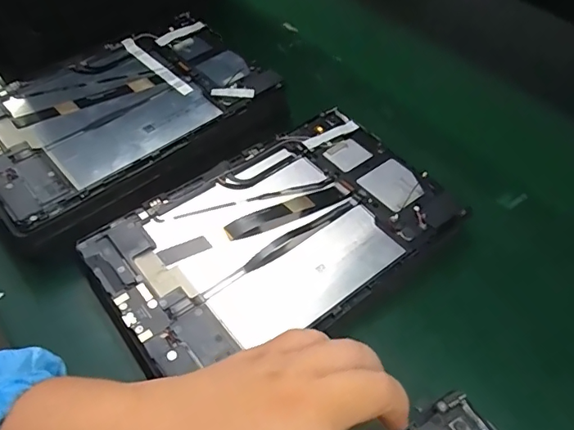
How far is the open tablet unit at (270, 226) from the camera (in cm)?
33.6
